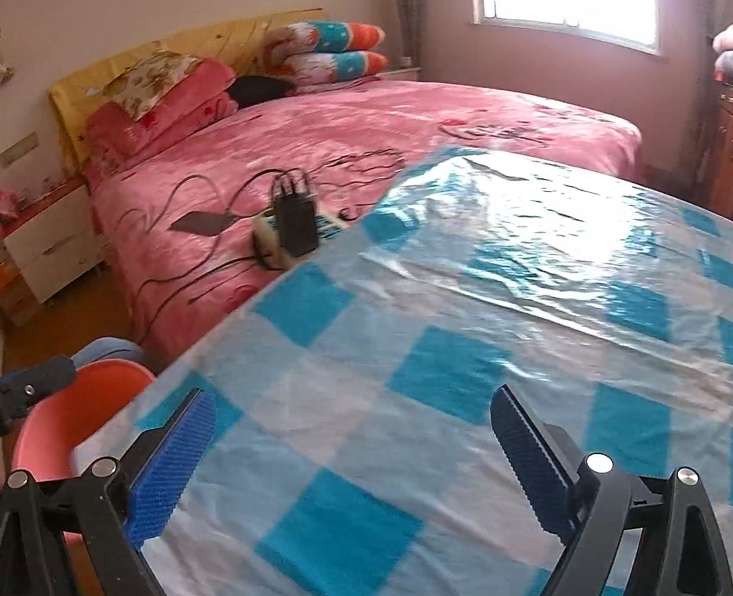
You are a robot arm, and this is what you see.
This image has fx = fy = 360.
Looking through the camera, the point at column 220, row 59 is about 1644 millimetres away.
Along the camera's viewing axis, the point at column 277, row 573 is 119 millimetres out.
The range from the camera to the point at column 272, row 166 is 817 millimetres.
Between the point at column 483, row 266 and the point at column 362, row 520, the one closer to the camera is the point at column 362, row 520.
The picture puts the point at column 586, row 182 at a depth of 374 millimetres.
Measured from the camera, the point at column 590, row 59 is 1650 millimetres away.
